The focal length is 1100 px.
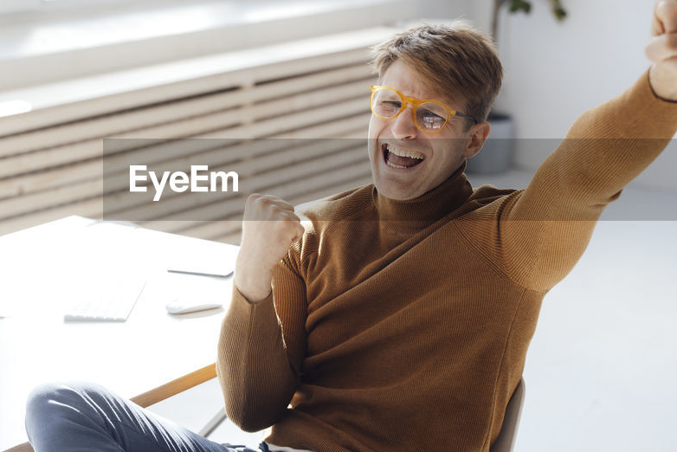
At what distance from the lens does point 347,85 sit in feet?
15.3

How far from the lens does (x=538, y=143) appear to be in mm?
5569

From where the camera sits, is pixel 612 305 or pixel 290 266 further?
pixel 612 305

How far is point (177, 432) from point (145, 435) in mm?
82

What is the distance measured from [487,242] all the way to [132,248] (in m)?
0.98

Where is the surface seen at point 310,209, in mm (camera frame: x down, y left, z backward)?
(-26, 44, -1715)

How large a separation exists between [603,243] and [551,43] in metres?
1.35

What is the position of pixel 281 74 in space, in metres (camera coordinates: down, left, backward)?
(-0.59, 0.22, -4.29)

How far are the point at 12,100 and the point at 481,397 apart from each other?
2381 mm

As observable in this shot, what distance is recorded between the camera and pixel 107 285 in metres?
2.03

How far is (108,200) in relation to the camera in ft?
12.2

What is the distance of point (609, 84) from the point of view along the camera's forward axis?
5.29m

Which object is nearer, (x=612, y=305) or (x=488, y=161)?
(x=612, y=305)

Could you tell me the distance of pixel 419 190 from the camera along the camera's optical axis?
162 centimetres

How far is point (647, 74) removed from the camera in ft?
4.22

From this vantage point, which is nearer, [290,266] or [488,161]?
[290,266]

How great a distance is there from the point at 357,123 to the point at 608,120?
343 centimetres

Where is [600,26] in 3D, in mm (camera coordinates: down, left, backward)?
(-941, -1231, -5252)

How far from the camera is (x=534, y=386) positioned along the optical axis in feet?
10.4

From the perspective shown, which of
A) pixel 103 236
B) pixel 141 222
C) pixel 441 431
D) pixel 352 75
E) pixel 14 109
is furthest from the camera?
pixel 352 75

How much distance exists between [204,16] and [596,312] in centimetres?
193

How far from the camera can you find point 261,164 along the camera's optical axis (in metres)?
4.28

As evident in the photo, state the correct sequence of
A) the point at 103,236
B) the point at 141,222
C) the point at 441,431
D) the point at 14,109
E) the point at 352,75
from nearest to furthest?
the point at 441,431 < the point at 103,236 < the point at 14,109 < the point at 141,222 < the point at 352,75
